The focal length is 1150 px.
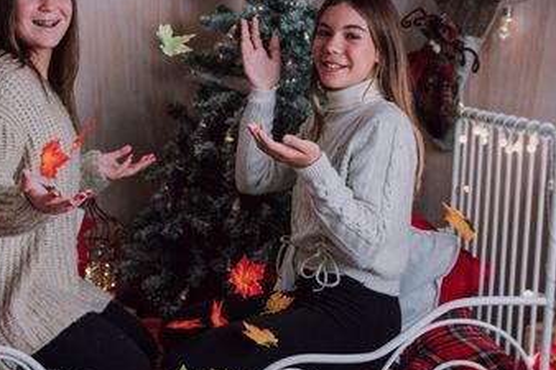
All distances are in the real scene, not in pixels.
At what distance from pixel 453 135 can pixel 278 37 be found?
77cm

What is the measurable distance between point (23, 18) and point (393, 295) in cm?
118

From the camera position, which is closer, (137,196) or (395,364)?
(395,364)

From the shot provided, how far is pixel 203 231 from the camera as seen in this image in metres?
3.63

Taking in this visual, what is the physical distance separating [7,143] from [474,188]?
5.75ft

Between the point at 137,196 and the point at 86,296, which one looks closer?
the point at 86,296

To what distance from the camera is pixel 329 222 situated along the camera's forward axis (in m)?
2.76

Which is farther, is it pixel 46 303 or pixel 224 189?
pixel 224 189

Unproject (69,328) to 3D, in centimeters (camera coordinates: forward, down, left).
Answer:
(279, 35, 51)

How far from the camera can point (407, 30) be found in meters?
4.04

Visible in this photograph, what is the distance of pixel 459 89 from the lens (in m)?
3.85

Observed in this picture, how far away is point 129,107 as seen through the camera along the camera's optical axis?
4160 mm

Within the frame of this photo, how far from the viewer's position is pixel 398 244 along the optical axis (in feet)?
9.67

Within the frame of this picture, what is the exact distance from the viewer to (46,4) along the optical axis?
292cm

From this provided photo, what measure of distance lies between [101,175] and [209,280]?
0.68m

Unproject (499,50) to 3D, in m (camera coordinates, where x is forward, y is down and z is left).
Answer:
(3.86, -0.44, -0.72)

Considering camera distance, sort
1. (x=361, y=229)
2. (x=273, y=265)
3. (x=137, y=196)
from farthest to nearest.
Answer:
(x=137, y=196)
(x=273, y=265)
(x=361, y=229)

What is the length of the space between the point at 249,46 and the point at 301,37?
0.44 m

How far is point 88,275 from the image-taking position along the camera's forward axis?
3837mm

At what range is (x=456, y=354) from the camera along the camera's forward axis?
3020 millimetres

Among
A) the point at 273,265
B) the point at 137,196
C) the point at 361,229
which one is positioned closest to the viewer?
the point at 361,229

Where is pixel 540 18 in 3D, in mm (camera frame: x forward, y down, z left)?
(3775, -531, -836)

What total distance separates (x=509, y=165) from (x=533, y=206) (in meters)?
0.57
